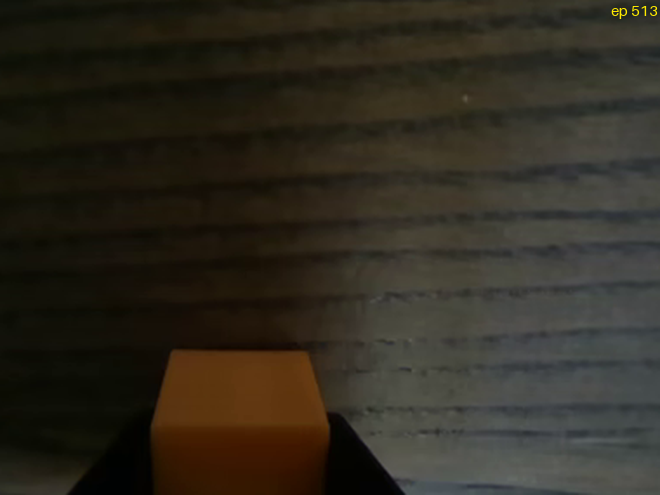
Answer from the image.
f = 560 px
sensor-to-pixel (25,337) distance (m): 0.095
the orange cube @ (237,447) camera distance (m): 0.078
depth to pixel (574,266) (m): 0.112
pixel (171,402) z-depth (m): 0.082
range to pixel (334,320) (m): 0.106
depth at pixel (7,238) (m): 0.091
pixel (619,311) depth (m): 0.116
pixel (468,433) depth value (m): 0.118
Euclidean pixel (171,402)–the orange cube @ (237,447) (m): 0.012
